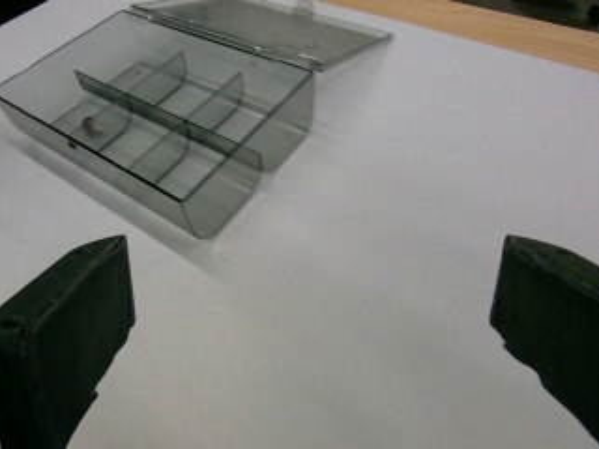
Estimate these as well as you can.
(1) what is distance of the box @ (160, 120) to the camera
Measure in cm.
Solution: 28.2
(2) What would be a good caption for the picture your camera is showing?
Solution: An open, see-through organizer sits on a white surface beyond a pair of dark gripper fingers.
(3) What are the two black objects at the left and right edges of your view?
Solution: My gripper's fingers
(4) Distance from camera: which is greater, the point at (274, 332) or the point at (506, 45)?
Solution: point at (506, 45)
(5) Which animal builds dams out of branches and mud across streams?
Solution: The beaver
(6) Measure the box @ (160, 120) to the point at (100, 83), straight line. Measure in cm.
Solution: 5.8
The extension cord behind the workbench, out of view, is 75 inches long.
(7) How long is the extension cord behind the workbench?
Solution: The extension cord behind the workbench is 75 inches long.
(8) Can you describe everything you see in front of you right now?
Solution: I see a clear, grey-tinted plastic container with several compartments and its lid open, sitting on a white surface. There is a small reddish-brown item in one of the compartments, and a strip of light wood runs along the top edge of the view. The two dark fingers of my gripper are visible at the left and right, with nothing between them but the white surface.
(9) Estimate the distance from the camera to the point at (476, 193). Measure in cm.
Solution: 24.9
